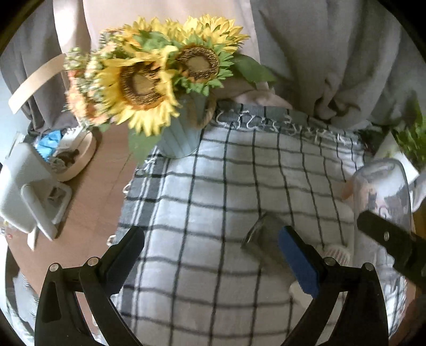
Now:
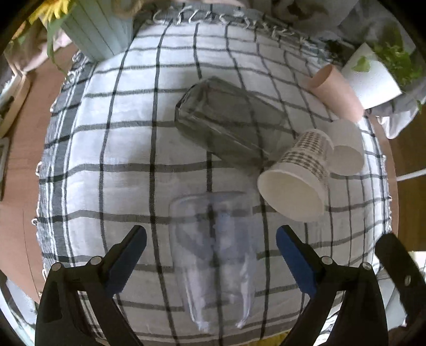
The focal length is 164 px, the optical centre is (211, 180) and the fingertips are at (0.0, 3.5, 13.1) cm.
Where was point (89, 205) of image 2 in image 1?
[164, 286]
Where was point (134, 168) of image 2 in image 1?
[205, 270]
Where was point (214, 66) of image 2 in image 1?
[269, 186]
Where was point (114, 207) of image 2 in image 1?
[185, 293]
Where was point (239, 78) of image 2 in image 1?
[287, 197]
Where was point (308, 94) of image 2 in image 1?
[340, 203]
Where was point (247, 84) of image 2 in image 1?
[292, 203]
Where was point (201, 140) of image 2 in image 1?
[256, 259]
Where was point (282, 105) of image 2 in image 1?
[317, 220]
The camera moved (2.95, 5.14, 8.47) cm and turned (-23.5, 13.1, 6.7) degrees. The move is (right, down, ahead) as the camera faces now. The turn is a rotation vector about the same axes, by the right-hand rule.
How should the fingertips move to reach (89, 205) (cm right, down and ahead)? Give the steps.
Same point in image 1: (164, 286)
Lens distortion: too large to triangulate
Estimated depth ≈ 14.3 cm
Right of the camera ≈ -13.4 cm
Down from the camera ≈ 2.7 cm
Offset = (right, down, depth) - fingertips = (-13.4, 2.7, 14.3) - (0.0, 3.5, 13.1) = (-13.4, -0.8, 1.2) cm
Between the fingers? no
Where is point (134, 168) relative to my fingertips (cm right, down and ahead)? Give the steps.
Same point in image 1: (205, 270)
Lens distortion: too large to triangulate
Estimated depth ≈ 15.7 cm
Right of the camera ≈ -8.0 cm
Down from the camera ≈ -1.3 cm
Offset = (right, down, depth) - fingertips = (-8.0, -1.3, 15.7) - (0.0, 3.5, 13.1) = (-8.0, -4.8, 2.6) cm
Between the fingers? no
